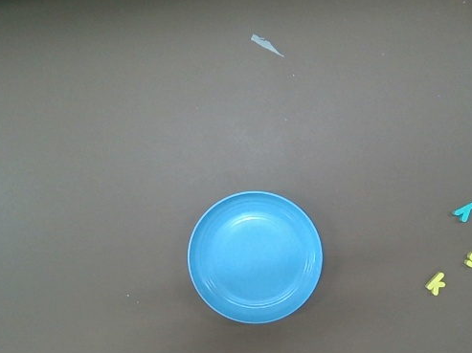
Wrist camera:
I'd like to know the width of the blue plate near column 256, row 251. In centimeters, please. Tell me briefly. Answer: Just about 19.7 centimetres.
